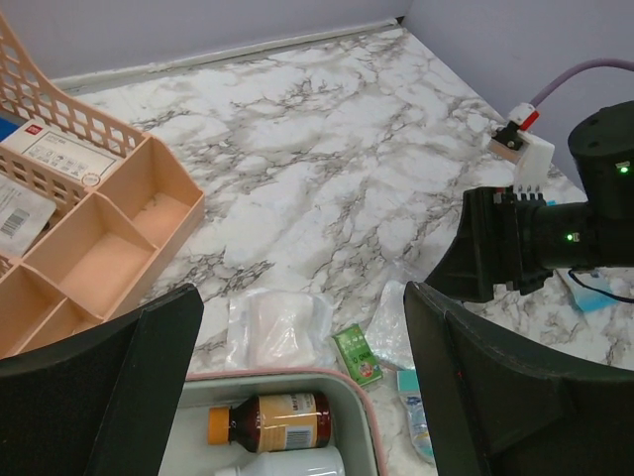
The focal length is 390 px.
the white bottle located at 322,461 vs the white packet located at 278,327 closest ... white bottle
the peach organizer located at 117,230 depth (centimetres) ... 37
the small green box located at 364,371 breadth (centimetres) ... 3
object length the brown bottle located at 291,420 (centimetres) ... 10
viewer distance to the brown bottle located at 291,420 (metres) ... 0.31
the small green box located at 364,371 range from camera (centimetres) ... 38
